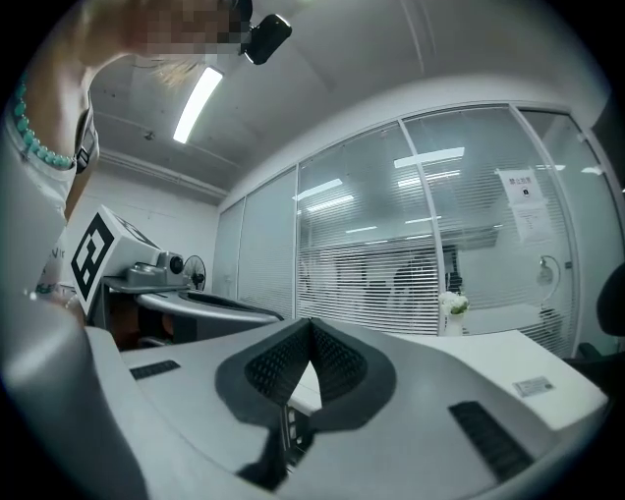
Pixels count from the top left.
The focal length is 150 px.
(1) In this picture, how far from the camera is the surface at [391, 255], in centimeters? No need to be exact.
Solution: 85 cm
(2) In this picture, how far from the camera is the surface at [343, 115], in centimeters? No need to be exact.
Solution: 122 cm
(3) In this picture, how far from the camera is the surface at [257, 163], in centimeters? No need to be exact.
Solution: 209 cm
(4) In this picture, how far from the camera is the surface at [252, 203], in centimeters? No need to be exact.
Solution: 196 cm
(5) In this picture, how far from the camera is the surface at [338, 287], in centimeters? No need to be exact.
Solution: 103 cm
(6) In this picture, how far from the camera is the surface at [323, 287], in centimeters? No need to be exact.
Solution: 110 cm
